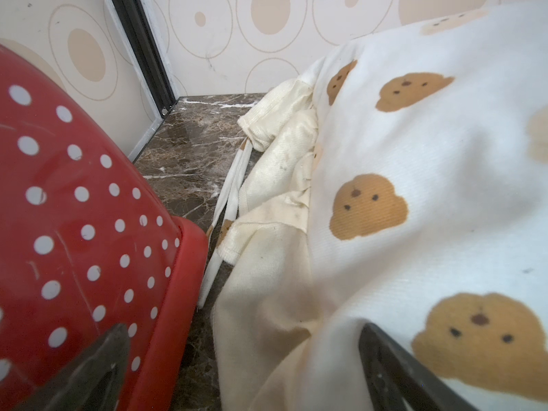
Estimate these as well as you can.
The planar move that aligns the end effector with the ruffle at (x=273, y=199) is 23 mm to the right and 9 mm up.
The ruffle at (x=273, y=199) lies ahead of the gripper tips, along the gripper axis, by 103 mm.
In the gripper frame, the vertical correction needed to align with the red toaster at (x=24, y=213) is 50 mm up.
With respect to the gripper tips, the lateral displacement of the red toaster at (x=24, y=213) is 76 mm to the left.
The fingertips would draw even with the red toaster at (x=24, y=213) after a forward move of 7 mm.
